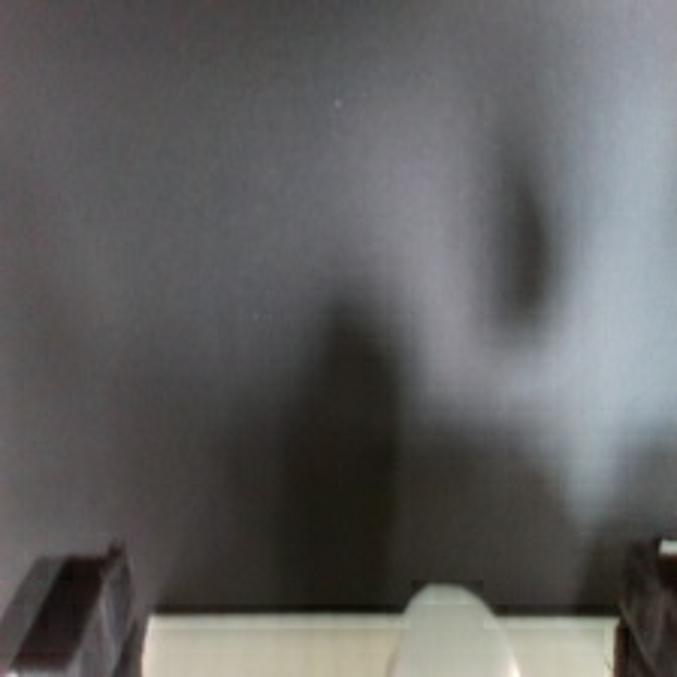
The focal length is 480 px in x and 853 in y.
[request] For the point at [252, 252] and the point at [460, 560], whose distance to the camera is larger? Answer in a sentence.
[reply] Given the point at [252, 252] and the point at [460, 560], the farther one from the lens is the point at [460, 560].
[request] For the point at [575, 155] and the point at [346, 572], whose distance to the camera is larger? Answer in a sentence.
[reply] Given the point at [575, 155] and the point at [346, 572], the farther one from the lens is the point at [346, 572].
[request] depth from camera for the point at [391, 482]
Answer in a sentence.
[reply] The distance between the lens and the point at [391, 482] is 10.6 centimeters.
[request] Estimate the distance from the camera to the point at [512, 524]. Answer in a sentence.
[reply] The point at [512, 524] lies at roughly 11.1 centimeters from the camera.
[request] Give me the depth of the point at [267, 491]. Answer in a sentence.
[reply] The z-distance from the camera to the point at [267, 491] is 10.4 centimeters.
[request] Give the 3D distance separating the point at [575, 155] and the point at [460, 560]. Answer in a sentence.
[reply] In the real scene, the point at [575, 155] and the point at [460, 560] are separated by 5.7 centimeters, point to point.
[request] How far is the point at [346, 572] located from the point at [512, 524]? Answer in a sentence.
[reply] The direct distance between the point at [346, 572] and the point at [512, 524] works out to 3.9 centimeters.
